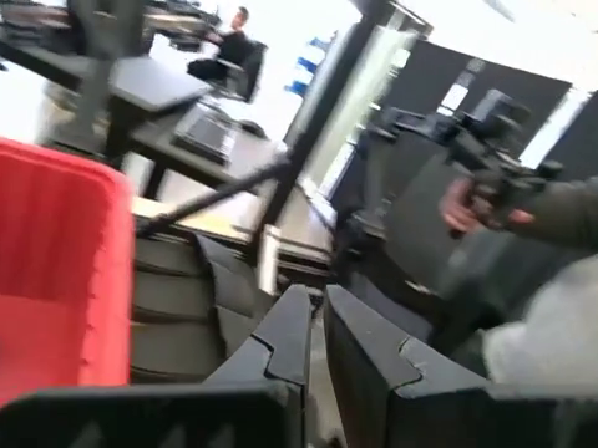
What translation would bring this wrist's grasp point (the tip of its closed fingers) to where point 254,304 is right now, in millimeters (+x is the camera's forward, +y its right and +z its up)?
(538, -77, -109)

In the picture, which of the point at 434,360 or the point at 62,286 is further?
the point at 62,286

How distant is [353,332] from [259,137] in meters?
1.424

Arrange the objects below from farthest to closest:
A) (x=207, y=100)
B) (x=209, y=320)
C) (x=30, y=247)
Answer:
(x=207, y=100) > (x=209, y=320) > (x=30, y=247)

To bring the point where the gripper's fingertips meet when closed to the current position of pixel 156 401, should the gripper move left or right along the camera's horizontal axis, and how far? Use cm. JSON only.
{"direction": "left", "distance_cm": 1.7}

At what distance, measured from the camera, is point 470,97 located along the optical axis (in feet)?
9.543

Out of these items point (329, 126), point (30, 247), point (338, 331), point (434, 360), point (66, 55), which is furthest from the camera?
point (66, 55)

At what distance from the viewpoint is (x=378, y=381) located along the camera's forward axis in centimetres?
6.5

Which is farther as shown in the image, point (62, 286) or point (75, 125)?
point (75, 125)

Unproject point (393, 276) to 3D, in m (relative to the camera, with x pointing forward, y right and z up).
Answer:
(1.899, 0.433, -0.247)

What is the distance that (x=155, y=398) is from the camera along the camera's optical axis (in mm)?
34

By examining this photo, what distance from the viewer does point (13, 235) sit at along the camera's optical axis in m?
0.450

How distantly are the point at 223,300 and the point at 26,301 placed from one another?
254 mm

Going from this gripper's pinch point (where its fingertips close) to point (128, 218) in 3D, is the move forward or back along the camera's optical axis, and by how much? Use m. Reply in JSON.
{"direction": "forward", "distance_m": 0.290}

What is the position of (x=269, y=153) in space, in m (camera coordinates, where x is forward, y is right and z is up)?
(1.342, -0.100, 0.234)

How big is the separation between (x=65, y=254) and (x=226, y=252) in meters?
0.304

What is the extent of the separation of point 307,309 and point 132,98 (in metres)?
1.018

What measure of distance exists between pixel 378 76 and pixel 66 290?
368.0 cm

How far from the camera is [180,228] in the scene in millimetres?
778

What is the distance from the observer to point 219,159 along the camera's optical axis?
104.6cm

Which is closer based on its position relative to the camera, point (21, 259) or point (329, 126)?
point (21, 259)

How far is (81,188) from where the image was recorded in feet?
1.473

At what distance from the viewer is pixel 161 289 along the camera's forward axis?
1.917 feet

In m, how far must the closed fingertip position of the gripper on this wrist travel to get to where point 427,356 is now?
0.045

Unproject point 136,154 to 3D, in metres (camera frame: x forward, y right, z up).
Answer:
(1.039, -0.428, 0.181)

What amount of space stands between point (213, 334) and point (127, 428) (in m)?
0.548

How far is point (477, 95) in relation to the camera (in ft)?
9.361
